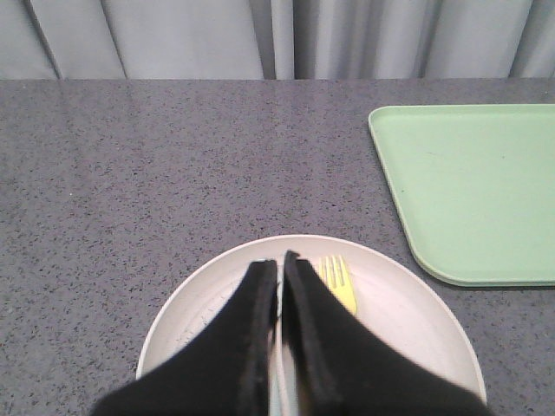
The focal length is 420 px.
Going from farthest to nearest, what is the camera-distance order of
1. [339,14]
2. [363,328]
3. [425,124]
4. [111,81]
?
[111,81]
[339,14]
[425,124]
[363,328]

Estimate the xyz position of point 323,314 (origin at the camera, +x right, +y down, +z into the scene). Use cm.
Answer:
(0.9, 2.6, 8.7)

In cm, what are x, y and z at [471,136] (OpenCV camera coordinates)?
(21.5, -5.8, 47.8)

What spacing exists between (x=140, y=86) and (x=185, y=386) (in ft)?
1.891

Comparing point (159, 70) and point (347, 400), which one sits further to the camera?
point (159, 70)

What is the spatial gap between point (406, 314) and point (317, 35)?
1.301 ft

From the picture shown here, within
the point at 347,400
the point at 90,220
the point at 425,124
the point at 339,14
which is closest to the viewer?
the point at 347,400

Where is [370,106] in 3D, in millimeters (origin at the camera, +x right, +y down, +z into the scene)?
(117, -105, 540)

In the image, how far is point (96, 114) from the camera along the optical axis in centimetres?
52.5

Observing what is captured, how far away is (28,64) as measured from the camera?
587mm

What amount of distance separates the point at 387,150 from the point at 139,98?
1.064 ft

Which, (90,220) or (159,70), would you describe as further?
(159,70)

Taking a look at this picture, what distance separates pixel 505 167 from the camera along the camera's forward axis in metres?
0.433

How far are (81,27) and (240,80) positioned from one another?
214mm

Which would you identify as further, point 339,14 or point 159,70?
point 159,70

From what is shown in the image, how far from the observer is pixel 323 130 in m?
0.497

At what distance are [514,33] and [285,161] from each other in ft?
1.234

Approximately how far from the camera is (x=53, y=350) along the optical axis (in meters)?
0.285

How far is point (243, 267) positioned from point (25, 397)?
0.157 m

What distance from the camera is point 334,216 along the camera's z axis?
0.384 meters

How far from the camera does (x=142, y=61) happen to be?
587 mm

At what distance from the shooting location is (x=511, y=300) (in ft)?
1.032

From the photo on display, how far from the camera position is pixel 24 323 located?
301 mm
